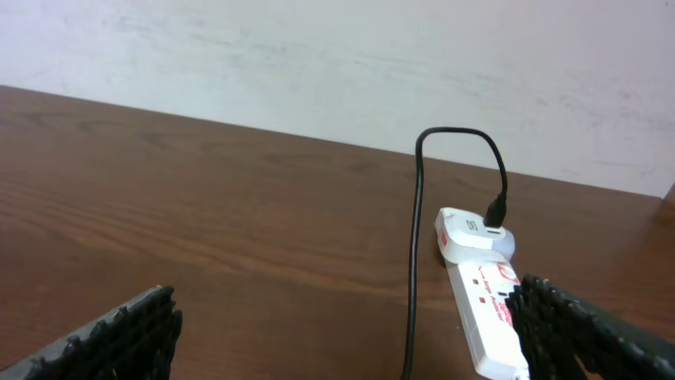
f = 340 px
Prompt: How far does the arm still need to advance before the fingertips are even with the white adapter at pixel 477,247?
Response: 204 millimeters

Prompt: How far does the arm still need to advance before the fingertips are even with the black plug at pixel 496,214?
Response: 230 millimeters

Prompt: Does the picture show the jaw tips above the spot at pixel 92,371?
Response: Yes

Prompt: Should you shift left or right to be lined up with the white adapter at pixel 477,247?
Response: Right

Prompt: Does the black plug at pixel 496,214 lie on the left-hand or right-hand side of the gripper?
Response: Right

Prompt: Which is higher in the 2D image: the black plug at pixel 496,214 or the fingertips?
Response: The black plug at pixel 496,214

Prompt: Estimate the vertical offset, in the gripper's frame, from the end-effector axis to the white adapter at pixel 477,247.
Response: Down: 116 millimeters

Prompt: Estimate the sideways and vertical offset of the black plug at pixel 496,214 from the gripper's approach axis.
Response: Right: 161 millimeters, down: 95 millimeters

